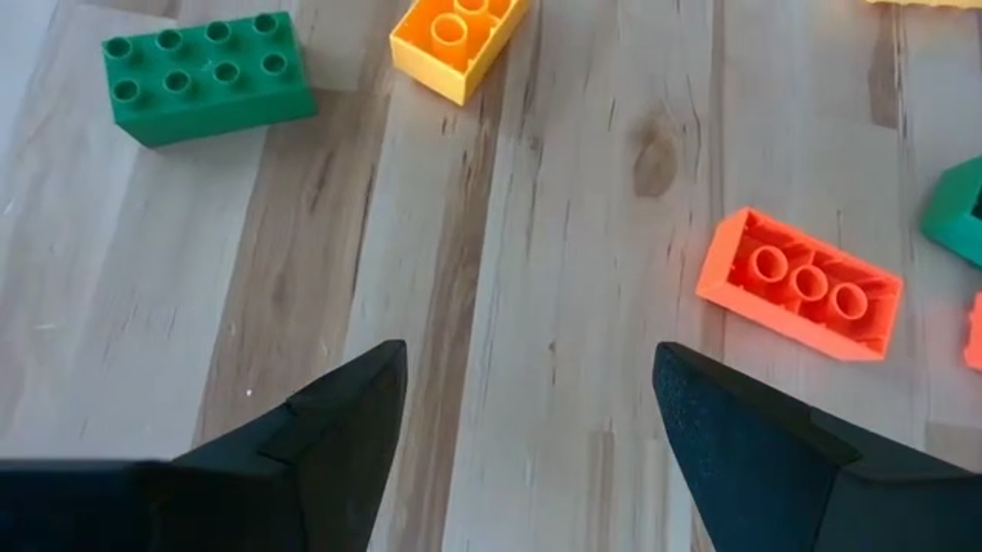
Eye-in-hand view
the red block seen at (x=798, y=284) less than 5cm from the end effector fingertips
no
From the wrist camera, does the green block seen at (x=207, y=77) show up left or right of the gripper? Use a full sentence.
Compared with the jaws, the green block seen at (x=207, y=77) is off to the left.
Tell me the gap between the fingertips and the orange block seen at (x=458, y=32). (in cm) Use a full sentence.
From the fingertips, the distance to the orange block seen at (x=458, y=32) comes to 13.4cm.
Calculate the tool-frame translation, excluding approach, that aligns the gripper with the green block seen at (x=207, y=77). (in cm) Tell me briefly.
Go 10.9cm left and 6.3cm up.
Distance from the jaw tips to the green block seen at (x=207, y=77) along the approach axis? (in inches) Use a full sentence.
Measured along the approach axis, the fingertips are short of the green block seen at (x=207, y=77) by 3.4in.
